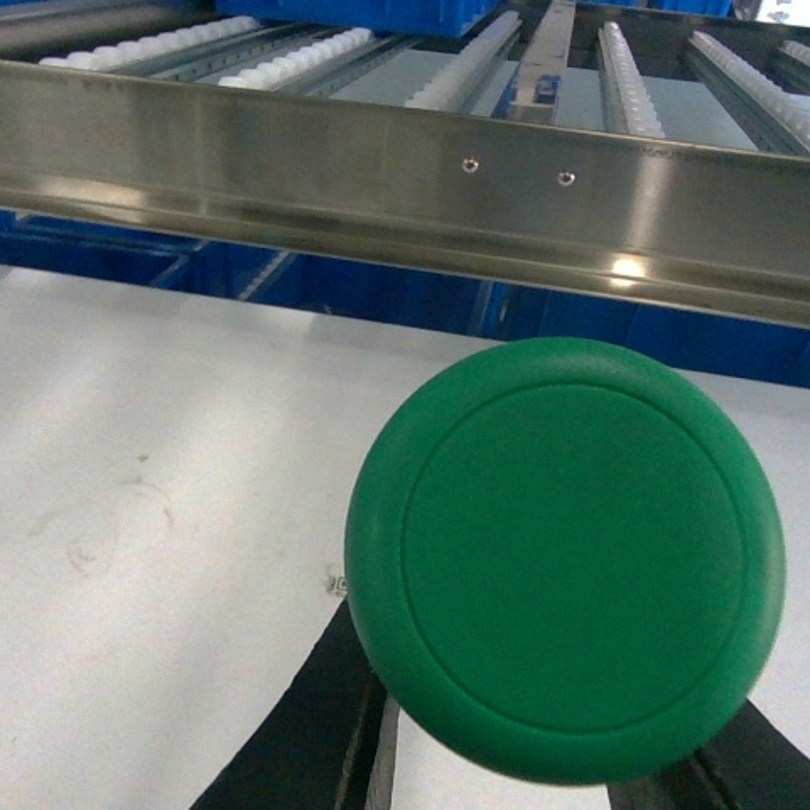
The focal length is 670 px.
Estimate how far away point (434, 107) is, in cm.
51.1
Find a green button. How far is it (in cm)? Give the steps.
Location: (566, 559)
Edge pixels: (345, 561), (785, 561)
Span in the image = 785 − 345 = 440 px
True span ≈ 4.2 cm
Depth = focal length × true span / span in the image = 670 × 4.2 / 440 = 6.4 cm
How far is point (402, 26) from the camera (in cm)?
81.8
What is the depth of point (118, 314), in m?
0.53
